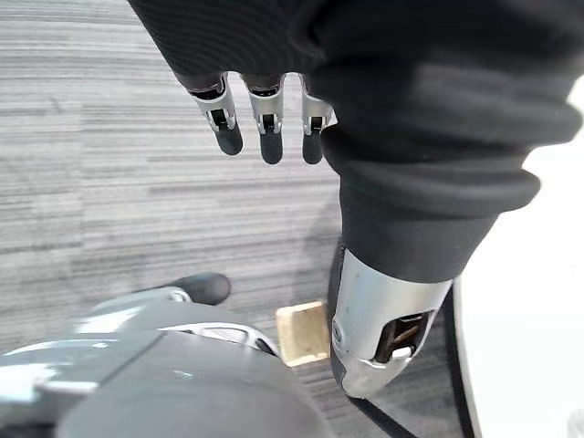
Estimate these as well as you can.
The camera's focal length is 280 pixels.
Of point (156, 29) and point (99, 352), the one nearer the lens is point (156, 29).
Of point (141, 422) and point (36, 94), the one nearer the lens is point (141, 422).
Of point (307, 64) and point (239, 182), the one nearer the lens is point (307, 64).
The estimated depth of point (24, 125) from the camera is 21.6 inches.
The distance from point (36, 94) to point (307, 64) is 30.1 inches.
